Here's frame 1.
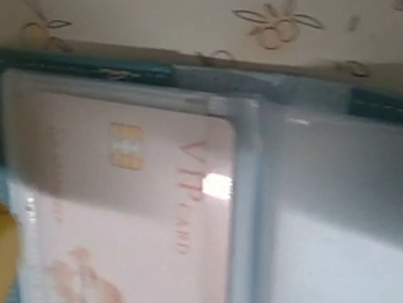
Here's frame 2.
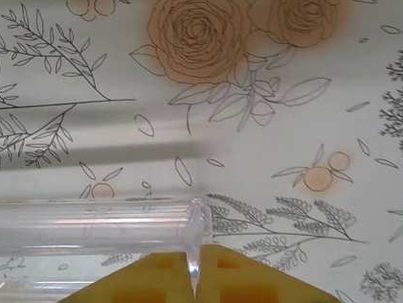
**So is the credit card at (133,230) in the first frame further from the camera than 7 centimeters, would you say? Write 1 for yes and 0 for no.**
1

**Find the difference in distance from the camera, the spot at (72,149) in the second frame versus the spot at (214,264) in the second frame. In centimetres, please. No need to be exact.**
By about 7 centimeters.

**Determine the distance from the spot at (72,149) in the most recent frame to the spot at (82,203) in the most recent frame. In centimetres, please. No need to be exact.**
roughly 2 centimeters

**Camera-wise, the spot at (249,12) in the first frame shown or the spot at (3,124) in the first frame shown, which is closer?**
The closer one is the spot at (249,12) in the first frame shown.

